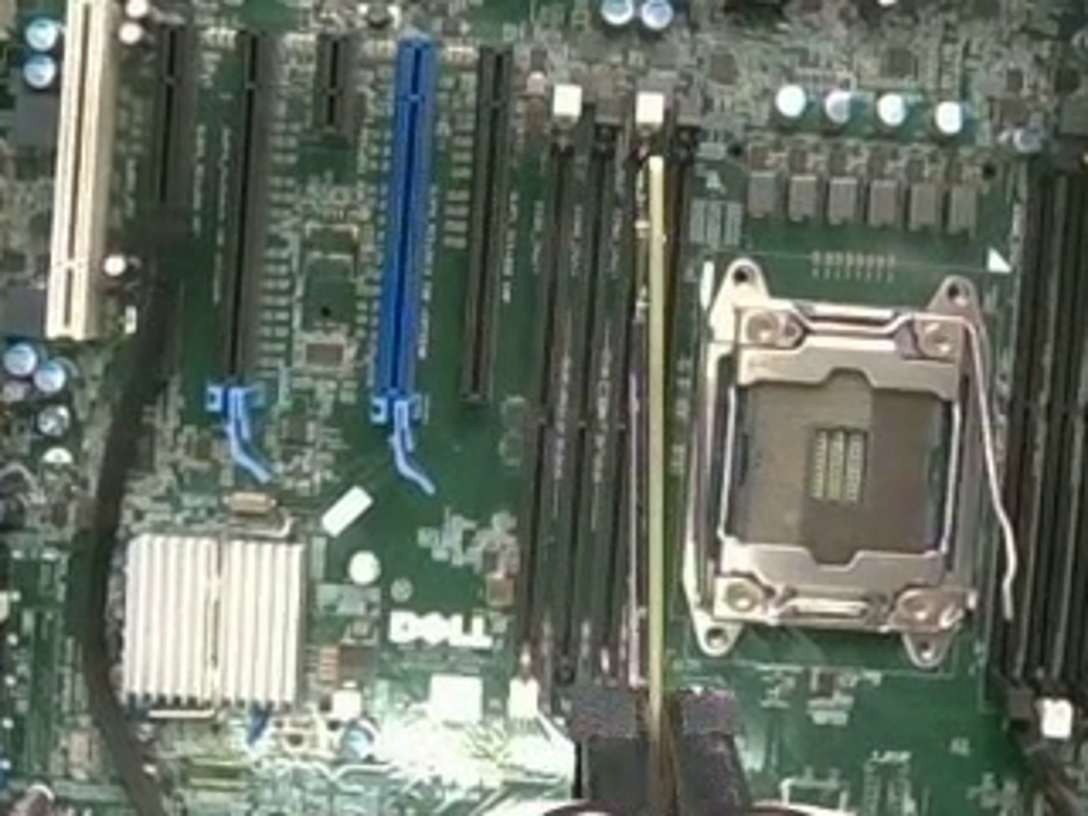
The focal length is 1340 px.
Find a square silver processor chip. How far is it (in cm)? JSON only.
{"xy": [831, 518], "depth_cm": 34.9}
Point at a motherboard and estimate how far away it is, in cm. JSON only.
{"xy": [688, 297], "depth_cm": 34.9}
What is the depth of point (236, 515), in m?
0.347
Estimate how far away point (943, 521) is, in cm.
35.0
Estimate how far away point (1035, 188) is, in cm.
34.8
